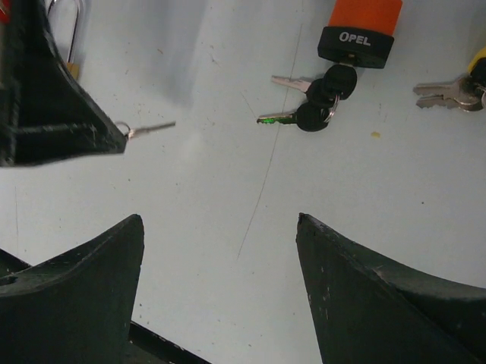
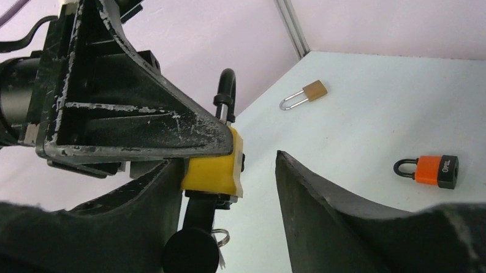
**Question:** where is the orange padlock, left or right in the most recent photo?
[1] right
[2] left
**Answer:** 1

